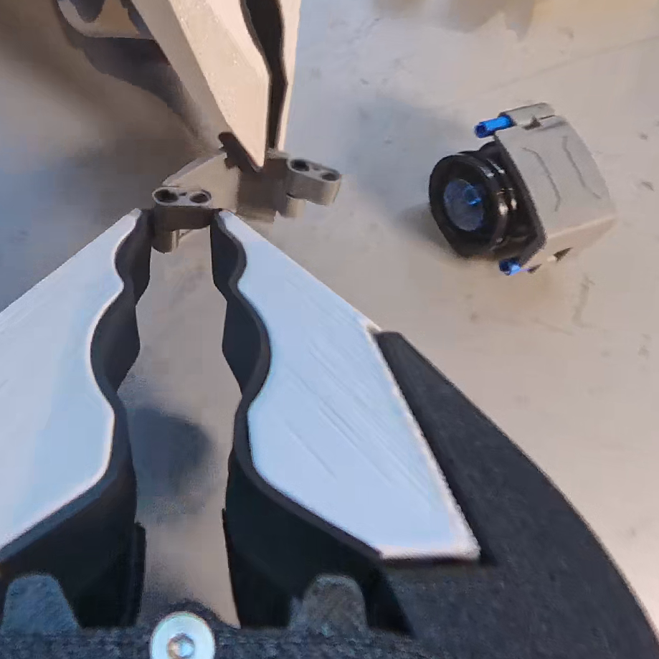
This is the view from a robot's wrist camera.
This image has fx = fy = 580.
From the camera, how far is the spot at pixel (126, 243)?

11.2 cm, roughly.

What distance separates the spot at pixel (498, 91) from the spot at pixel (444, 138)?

I get 3.0 cm.

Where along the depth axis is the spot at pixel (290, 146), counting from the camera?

Maybe 18.8 cm.

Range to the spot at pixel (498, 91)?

Roughly 21.6 cm.

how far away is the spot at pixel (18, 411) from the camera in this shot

About 7.4 cm from the camera.

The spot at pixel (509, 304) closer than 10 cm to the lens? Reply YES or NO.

NO

